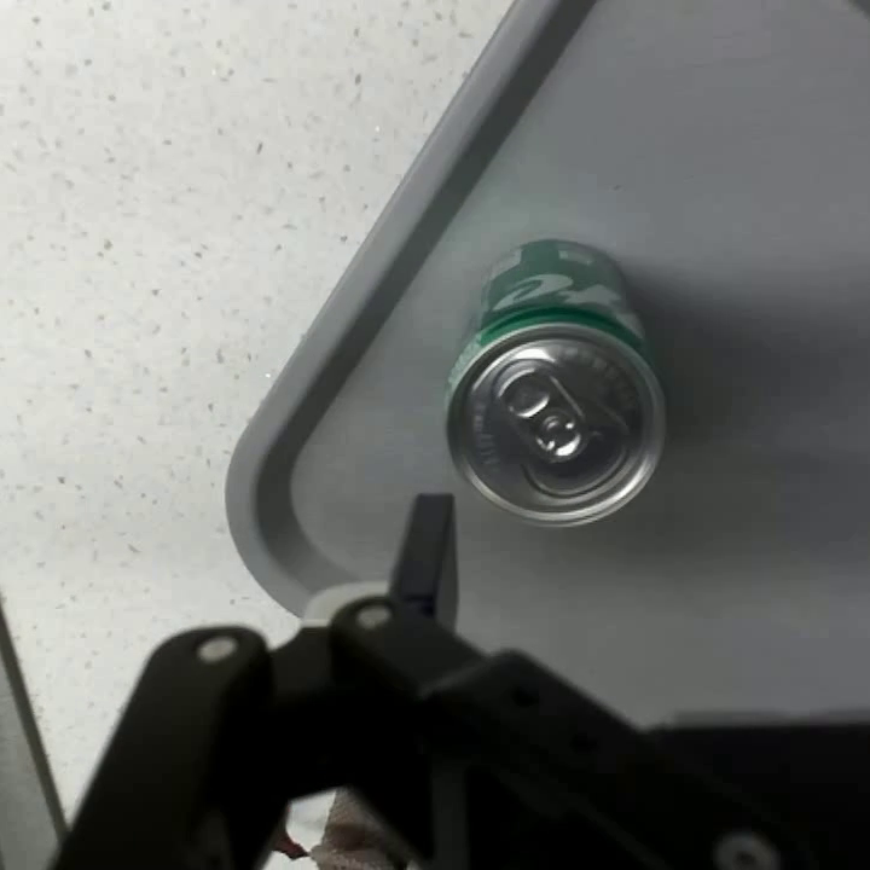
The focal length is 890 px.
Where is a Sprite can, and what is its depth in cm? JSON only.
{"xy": [554, 396], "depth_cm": 20.1}
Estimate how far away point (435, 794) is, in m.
0.100
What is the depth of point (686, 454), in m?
0.322
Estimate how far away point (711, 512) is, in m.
0.330
